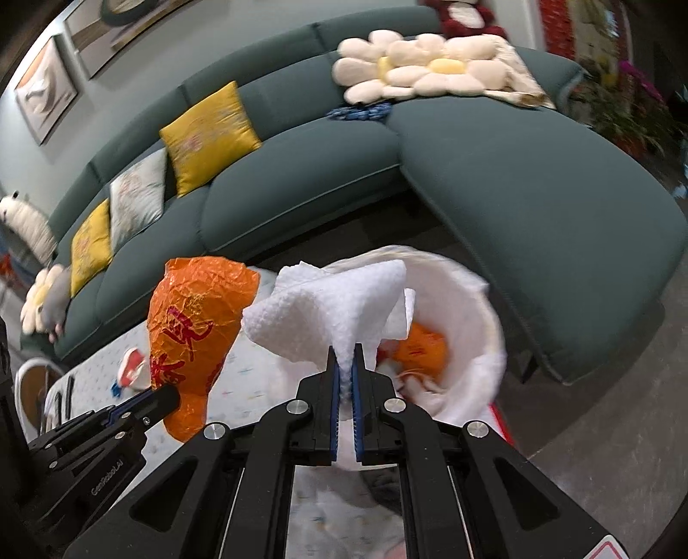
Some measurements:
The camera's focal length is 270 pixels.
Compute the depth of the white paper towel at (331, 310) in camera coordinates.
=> about 0.123 metres
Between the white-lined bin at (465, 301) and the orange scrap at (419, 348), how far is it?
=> about 0.138 metres
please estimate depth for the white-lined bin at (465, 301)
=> about 0.296 metres
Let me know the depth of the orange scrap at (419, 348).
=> about 0.406 metres
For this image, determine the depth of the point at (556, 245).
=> about 0.356 metres
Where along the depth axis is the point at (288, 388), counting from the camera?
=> about 0.266 metres
